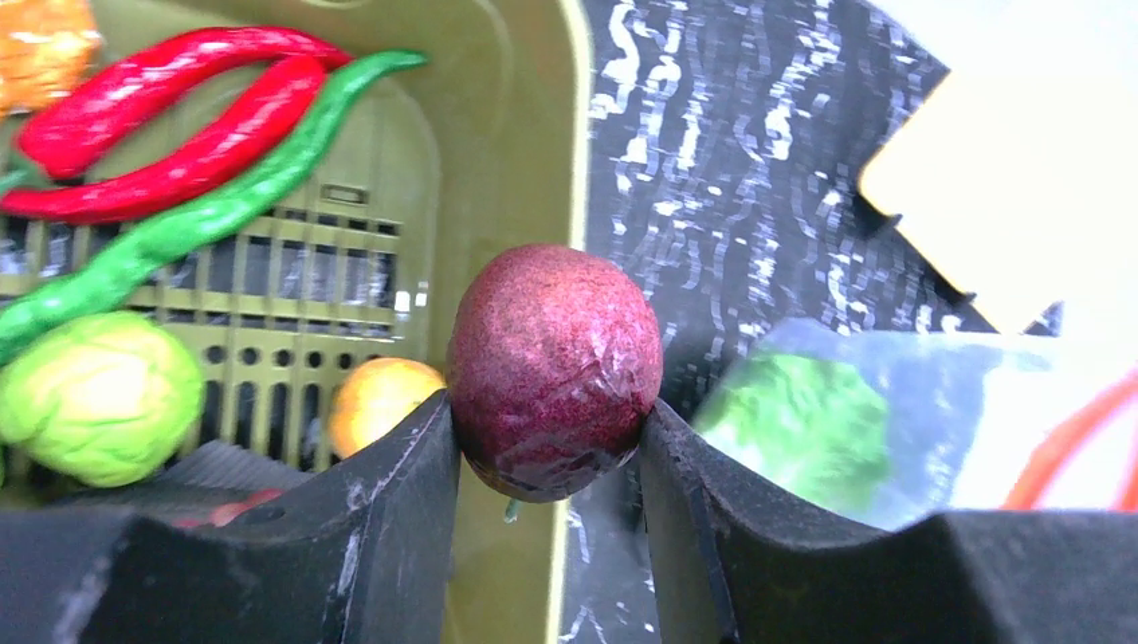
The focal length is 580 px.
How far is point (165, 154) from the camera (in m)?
0.28
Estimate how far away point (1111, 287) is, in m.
0.74
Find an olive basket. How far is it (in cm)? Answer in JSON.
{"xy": [444, 184], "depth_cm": 33.6}
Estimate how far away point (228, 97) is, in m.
0.29
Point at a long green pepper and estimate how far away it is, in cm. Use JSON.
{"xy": [211, 218], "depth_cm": 26.3}
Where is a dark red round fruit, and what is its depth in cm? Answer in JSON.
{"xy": [554, 352], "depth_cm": 11.6}
